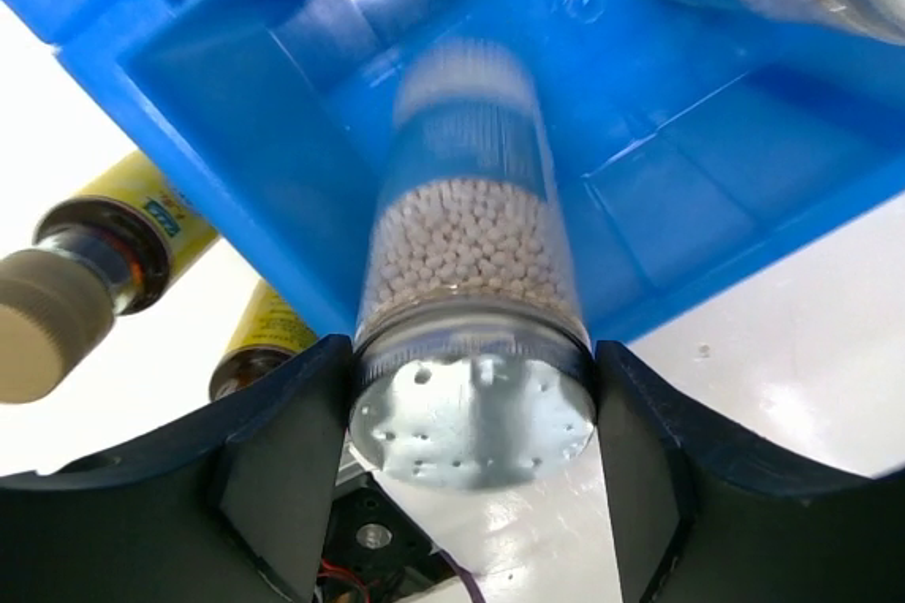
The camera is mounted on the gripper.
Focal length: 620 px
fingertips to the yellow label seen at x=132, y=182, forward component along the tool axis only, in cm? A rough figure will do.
6 cm

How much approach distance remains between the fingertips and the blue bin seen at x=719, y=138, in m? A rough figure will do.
0.11 m

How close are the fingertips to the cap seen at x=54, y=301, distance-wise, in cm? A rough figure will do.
10 cm

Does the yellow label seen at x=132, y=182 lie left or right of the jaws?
left

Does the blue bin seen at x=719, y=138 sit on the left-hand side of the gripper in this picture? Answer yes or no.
no

